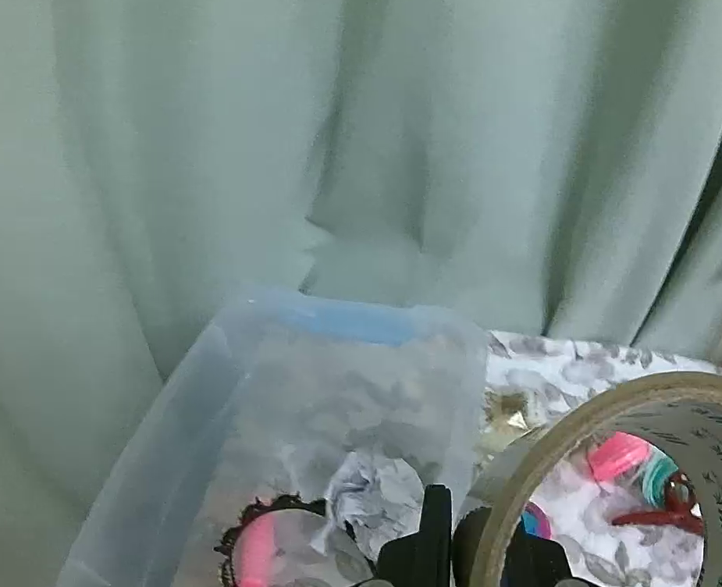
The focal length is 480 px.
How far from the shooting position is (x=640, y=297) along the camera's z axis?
0.456 meters

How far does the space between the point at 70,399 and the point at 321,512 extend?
0.771 ft

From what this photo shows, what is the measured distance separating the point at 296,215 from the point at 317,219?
0.031m

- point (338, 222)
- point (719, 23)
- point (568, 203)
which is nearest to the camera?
point (719, 23)

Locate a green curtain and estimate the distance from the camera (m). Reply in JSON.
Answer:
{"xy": [389, 114], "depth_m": 0.414}

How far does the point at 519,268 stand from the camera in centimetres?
50.4

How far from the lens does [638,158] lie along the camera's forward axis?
358 millimetres

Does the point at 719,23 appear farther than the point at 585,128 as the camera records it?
No

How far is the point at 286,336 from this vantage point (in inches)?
15.25

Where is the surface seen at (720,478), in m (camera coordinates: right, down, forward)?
(0.096, 0.048, 0.095)

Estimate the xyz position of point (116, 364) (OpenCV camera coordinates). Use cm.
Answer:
(-22.1, 5.2, 38.4)

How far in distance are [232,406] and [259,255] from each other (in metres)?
0.183

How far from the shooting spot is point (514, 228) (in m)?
0.471

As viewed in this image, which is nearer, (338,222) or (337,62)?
(337,62)

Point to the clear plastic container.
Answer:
[154, 481]

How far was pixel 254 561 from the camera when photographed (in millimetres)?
331

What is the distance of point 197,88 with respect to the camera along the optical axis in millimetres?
370

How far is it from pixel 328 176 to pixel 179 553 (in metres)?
0.392

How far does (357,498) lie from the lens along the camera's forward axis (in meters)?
0.332
